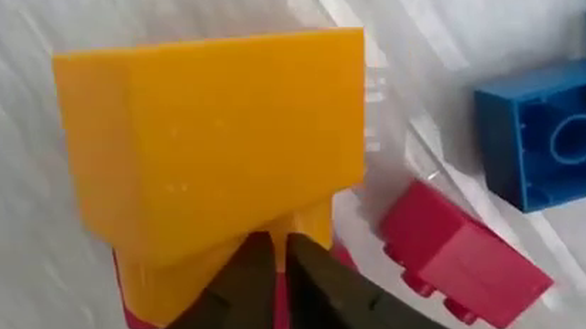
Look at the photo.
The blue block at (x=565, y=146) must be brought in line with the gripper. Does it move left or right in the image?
left

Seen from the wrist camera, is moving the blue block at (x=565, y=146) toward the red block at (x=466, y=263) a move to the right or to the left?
left

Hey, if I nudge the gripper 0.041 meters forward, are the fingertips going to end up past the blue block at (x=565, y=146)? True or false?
true

